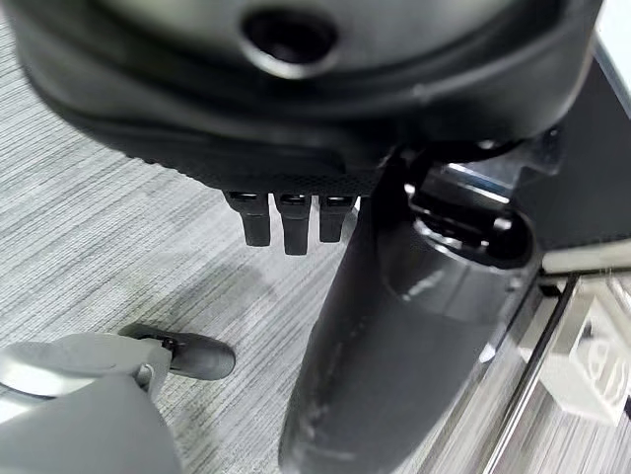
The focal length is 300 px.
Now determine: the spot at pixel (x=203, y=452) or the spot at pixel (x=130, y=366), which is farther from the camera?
spot at pixel (x=203, y=452)

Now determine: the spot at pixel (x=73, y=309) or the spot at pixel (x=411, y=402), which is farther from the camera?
spot at pixel (x=73, y=309)

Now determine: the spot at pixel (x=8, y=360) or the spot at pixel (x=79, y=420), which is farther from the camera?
spot at pixel (x=8, y=360)

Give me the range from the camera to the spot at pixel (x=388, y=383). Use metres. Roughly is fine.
0.09

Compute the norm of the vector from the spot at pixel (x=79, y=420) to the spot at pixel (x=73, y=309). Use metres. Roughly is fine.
0.40

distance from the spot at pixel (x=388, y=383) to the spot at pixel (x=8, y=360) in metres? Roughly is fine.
0.32

